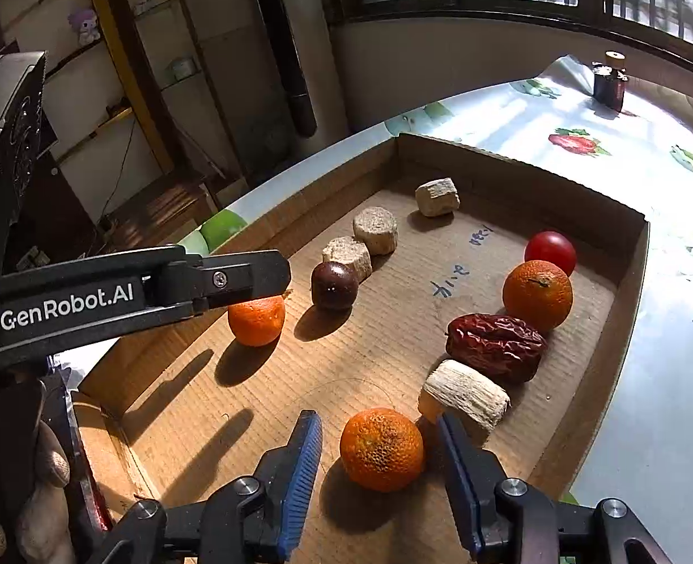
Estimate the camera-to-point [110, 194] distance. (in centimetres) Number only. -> 158.4
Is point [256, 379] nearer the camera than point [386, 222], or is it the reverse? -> point [256, 379]
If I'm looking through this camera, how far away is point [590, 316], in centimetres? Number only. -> 15.5
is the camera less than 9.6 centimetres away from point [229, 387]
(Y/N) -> N.
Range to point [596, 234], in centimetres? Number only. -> 18.1
